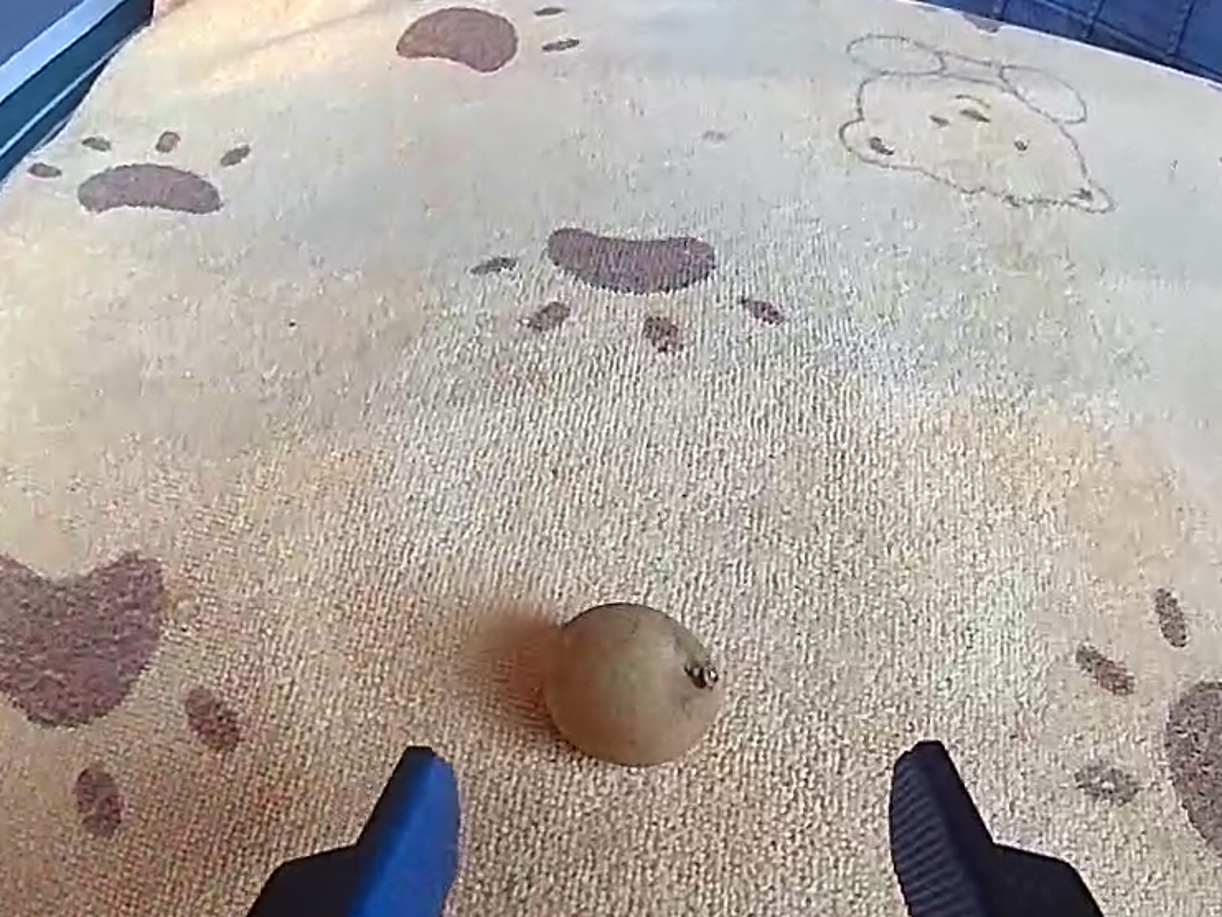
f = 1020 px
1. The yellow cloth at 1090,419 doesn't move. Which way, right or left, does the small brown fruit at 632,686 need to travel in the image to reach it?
Right
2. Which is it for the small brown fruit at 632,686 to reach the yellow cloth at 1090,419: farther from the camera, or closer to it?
Farther
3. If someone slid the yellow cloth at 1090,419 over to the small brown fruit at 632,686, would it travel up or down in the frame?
Down
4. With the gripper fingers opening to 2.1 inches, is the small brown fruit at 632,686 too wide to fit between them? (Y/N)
N
